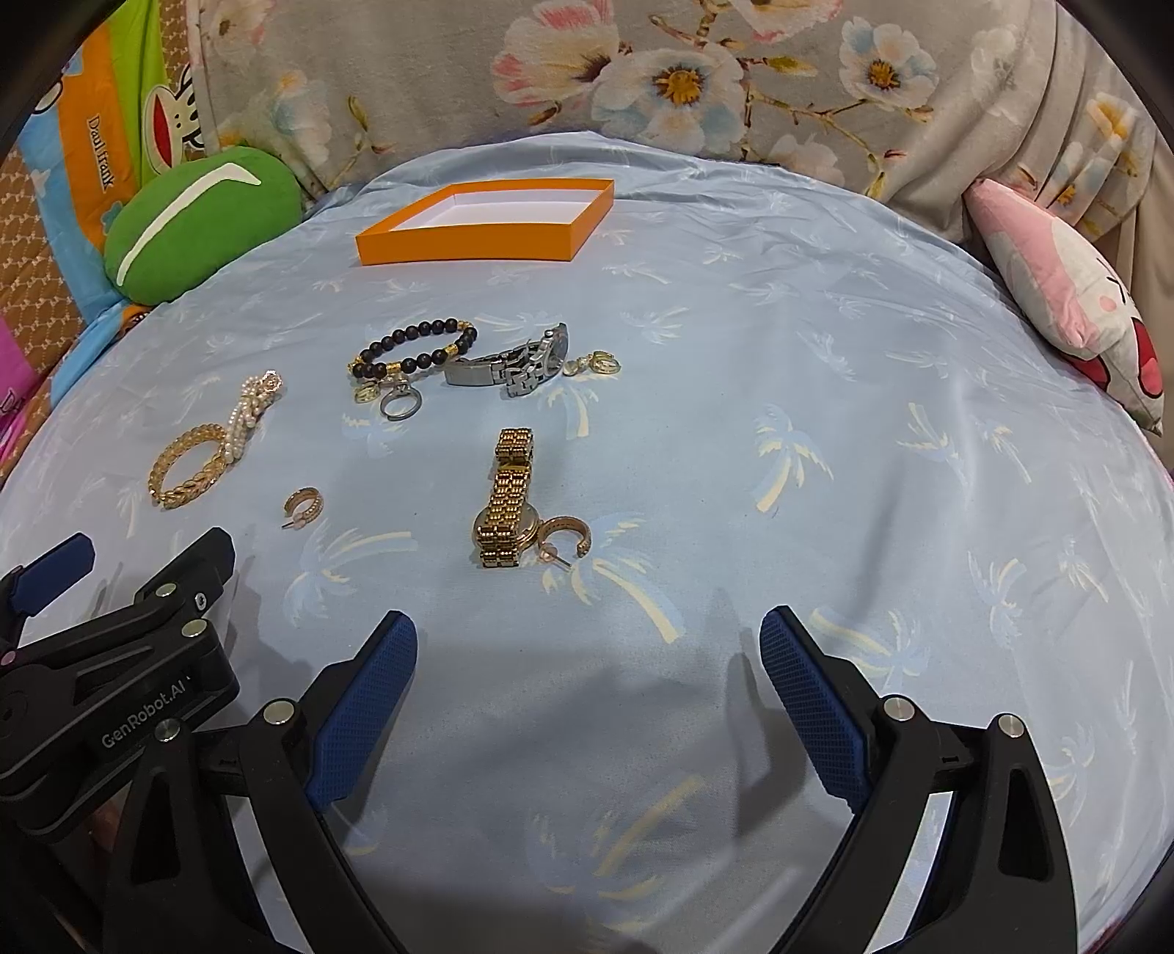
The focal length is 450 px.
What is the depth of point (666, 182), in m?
0.455
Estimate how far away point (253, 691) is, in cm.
10.4
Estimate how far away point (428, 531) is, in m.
0.149
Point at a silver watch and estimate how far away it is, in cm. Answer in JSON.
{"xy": [532, 362], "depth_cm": 19.8}
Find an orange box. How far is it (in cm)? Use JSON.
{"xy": [446, 233], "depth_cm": 31.5}
